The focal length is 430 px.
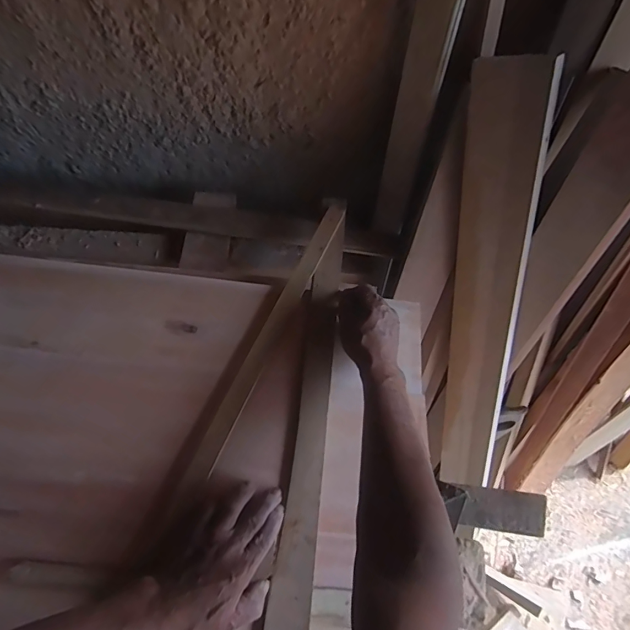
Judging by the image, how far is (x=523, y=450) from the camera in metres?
1.069

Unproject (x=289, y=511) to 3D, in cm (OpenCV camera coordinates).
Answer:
(-3.0, 23.6, 51.5)

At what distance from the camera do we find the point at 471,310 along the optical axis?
72.8 centimetres

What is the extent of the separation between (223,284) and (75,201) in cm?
37.8

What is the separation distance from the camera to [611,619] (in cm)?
116.4

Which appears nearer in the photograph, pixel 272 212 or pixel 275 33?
pixel 275 33

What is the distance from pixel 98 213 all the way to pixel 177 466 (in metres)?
0.514

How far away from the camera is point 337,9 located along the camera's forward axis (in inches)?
23.93

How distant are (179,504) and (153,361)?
0.641 feet

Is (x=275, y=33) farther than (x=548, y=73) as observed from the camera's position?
Yes

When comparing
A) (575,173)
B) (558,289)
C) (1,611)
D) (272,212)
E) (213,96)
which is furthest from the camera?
(272,212)

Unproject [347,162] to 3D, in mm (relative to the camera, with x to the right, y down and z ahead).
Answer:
(62, -290, 816)

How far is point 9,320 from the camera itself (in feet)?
1.987

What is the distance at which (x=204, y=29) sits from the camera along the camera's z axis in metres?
0.638

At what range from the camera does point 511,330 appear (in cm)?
68.4

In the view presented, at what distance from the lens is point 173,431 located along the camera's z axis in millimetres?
558

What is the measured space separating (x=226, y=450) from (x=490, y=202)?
475 millimetres

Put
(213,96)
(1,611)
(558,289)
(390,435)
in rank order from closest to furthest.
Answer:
1. (390,435)
2. (1,611)
3. (558,289)
4. (213,96)

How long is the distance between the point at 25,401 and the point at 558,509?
4.589ft

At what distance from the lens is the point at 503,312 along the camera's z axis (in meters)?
0.676

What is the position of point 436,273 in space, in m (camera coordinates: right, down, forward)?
(0.200, -0.068, 0.708)

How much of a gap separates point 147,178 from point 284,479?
690 mm
